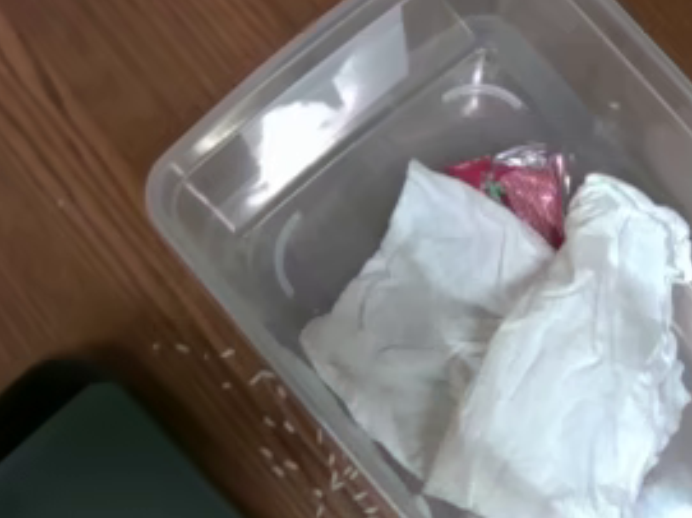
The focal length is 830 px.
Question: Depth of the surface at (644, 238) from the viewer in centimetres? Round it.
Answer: 36 centimeters.

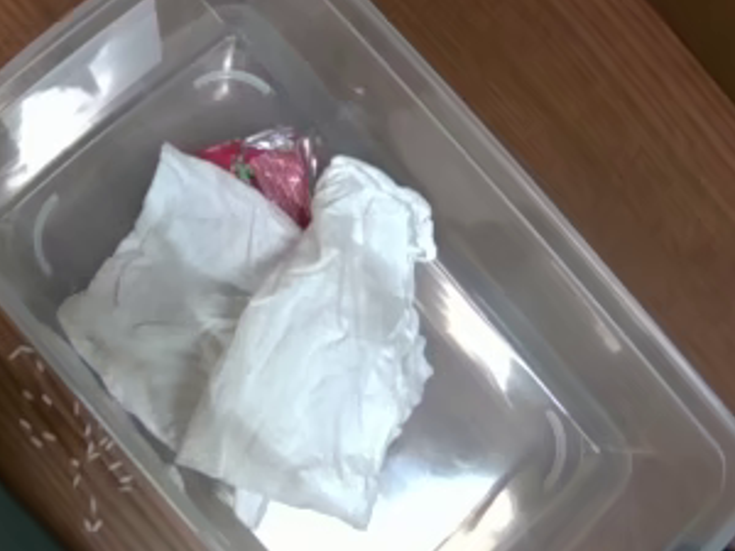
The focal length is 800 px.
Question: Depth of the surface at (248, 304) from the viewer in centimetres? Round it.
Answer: 36 centimeters.

